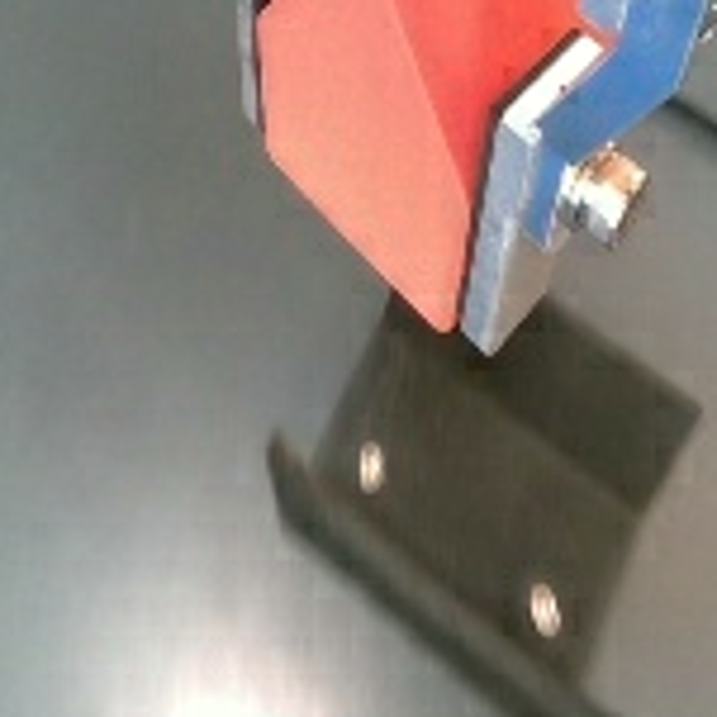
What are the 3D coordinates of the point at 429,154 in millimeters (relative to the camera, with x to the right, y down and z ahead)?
(11, -25, 119)

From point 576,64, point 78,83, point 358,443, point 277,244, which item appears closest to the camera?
point 576,64

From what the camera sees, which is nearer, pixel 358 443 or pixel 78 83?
pixel 358 443

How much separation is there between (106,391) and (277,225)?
9.2 cm

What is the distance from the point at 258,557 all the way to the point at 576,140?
216mm

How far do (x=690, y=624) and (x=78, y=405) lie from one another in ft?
0.827

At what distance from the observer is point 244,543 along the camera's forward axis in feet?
0.959

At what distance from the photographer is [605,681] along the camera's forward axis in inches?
11.09

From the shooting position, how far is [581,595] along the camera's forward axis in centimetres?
28.3

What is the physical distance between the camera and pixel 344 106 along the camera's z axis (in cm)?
13.0

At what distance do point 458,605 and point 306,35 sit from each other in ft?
0.637

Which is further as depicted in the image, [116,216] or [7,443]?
[116,216]

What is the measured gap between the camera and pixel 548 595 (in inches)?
11.06

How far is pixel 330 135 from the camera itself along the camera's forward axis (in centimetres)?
13.7

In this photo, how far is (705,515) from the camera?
30.1 centimetres

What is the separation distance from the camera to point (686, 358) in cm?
32.0

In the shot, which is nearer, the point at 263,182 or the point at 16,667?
the point at 16,667

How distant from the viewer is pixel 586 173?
106 mm

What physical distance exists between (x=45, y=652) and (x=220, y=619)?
0.067 metres

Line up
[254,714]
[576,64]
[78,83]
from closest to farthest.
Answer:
[576,64]
[254,714]
[78,83]

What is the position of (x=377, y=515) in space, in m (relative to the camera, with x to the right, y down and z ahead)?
(0.007, 0.045, 0.290)

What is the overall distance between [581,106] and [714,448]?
0.798 ft

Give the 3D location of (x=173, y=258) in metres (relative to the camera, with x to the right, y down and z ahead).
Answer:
(-0.082, -0.033, 0.327)
